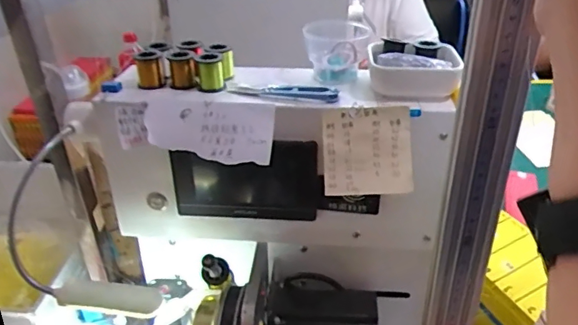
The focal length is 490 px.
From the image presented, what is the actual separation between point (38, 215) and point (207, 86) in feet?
1.601

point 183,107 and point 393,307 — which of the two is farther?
point 393,307

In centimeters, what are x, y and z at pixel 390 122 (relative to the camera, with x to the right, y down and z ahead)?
(8.9, -3.6, 42.7)

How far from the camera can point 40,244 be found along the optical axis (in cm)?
72.1

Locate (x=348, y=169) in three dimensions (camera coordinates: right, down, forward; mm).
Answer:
(52, 6, 429)

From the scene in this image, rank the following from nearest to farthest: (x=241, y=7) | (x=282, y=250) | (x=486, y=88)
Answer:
(x=486, y=88), (x=282, y=250), (x=241, y=7)

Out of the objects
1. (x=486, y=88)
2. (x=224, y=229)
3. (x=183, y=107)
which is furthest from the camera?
(x=224, y=229)

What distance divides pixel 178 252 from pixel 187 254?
0.039ft

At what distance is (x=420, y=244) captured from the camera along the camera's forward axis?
495 millimetres

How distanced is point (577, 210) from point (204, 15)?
1.045 m

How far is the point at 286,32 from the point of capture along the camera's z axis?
1.170 m

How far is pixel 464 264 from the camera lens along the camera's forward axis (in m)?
0.392

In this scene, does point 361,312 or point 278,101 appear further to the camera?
point 361,312

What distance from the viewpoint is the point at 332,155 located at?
430mm

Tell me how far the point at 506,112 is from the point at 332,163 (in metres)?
0.155

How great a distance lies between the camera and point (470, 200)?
14.22 inches

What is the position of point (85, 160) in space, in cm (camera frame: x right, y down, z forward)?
(-24.9, -0.3, 59.8)

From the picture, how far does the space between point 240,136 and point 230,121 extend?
0.060 ft

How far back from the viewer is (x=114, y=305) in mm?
404

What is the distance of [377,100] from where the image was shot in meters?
0.443

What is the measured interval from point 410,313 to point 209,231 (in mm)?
271

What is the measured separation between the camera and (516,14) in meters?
0.294

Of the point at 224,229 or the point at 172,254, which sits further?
the point at 172,254
